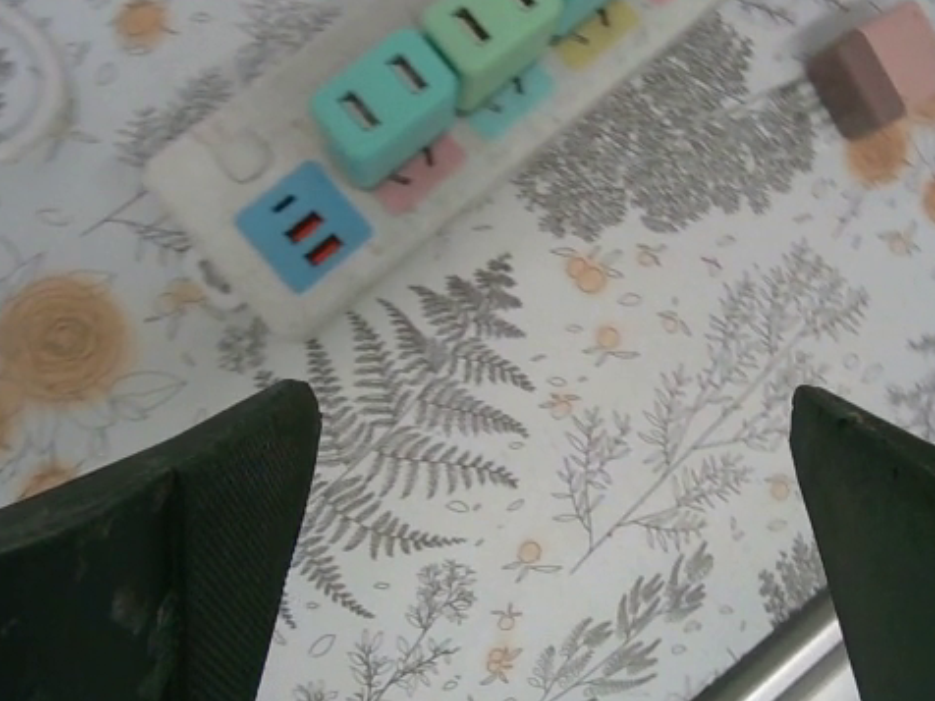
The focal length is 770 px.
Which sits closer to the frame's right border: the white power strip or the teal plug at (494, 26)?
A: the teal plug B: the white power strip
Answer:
A
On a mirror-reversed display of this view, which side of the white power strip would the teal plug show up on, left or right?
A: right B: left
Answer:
B
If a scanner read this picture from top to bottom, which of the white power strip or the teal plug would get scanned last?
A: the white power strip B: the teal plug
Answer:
A
